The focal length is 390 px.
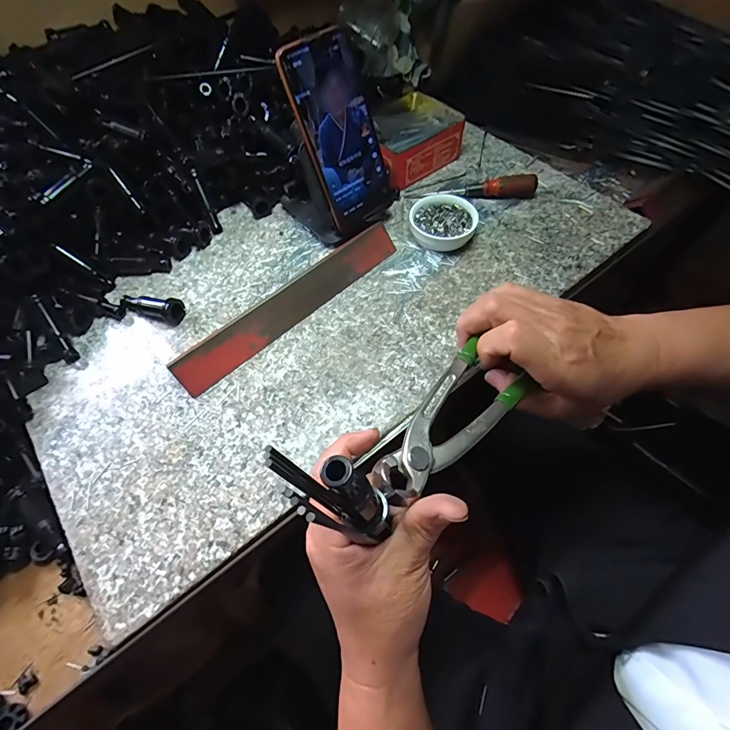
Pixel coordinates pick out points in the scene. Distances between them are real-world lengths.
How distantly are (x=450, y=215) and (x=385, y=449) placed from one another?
0.912 ft

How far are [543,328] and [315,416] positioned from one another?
19.2cm

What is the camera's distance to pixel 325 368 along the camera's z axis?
36.6cm

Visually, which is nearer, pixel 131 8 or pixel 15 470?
pixel 15 470

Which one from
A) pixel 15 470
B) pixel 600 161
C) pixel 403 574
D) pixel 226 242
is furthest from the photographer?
pixel 600 161

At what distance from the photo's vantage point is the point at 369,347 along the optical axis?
37.7cm

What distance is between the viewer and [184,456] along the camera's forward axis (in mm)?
326

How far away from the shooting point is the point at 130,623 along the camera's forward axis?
0.267 meters

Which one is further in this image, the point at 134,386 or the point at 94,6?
the point at 94,6

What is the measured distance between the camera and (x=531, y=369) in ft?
0.818

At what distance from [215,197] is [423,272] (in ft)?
0.909

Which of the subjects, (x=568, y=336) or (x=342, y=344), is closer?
(x=568, y=336)

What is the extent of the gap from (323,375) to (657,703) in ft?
0.965

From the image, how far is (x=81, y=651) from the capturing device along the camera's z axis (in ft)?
0.917

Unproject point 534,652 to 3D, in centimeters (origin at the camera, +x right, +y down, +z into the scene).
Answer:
(13.3, 22.5, 31.0)

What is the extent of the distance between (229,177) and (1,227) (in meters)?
0.222

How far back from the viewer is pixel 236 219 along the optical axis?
0.484m

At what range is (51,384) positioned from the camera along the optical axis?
36.9 cm

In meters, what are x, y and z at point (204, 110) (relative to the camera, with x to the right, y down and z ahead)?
(-0.191, -0.302, 0.469)

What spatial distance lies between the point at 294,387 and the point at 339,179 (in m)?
0.222

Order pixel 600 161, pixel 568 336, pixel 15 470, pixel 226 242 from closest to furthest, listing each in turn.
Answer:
pixel 568 336, pixel 15 470, pixel 226 242, pixel 600 161

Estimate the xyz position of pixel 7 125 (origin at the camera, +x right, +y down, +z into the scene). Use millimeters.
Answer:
(-371, -249, 410)

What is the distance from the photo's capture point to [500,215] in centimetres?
47.1
